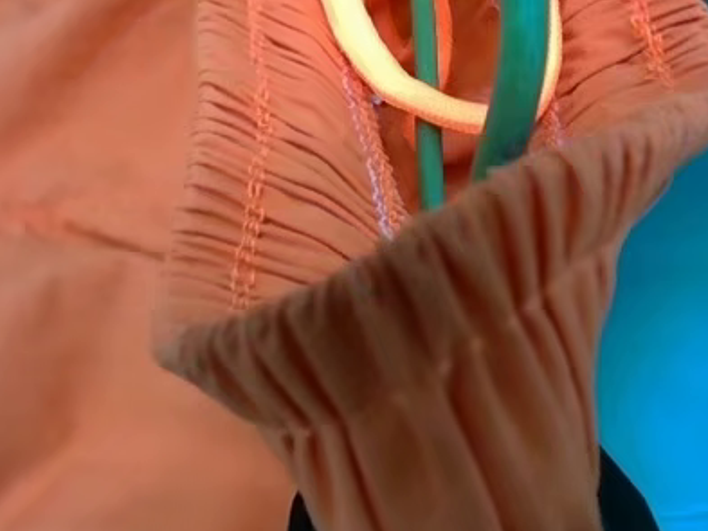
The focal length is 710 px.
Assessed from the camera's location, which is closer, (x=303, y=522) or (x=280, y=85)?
(x=303, y=522)

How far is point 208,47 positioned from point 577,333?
62 mm

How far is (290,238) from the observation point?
85 mm

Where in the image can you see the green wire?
(526, 11)

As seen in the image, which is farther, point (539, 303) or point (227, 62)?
point (227, 62)

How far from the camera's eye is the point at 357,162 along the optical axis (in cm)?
9.9

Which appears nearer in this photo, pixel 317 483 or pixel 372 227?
pixel 317 483

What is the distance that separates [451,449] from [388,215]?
43 millimetres

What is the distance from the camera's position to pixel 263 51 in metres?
0.098

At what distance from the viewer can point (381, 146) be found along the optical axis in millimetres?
105

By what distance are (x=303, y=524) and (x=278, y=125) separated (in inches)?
2.04

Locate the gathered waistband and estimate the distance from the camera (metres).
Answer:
(391, 371), 0.062 metres

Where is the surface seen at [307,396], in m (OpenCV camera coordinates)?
(-0.004, 0.012, 0.064)

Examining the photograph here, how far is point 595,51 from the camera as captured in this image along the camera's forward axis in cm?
8.9

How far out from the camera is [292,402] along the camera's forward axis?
0.065 metres

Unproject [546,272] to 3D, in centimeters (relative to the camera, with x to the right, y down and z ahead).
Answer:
(1.7, 0.1, 6.3)

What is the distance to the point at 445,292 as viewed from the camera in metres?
0.064

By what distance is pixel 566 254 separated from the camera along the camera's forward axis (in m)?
0.062
